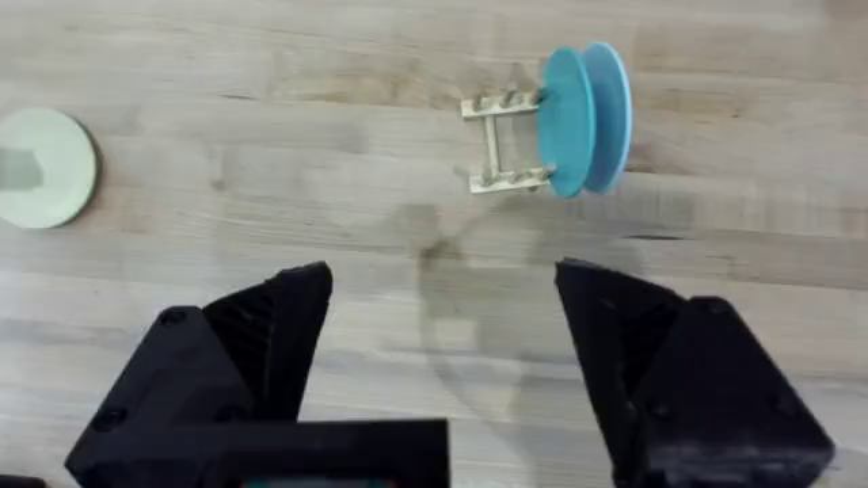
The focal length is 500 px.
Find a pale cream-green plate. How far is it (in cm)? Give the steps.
Pixel: (44, 166)
Opposite edges: (50, 109), (50, 227)
Apparent size = 227 - 109 = 118 px
Physical size: about 11.4 cm
Depth = focal length * physical size / apparent size = 500 * 11.4 / 118 = 48.3 cm
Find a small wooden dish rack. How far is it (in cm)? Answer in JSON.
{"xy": [505, 143], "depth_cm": 45.4}
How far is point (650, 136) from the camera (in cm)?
44.8
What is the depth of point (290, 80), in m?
0.465
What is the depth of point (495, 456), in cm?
45.5
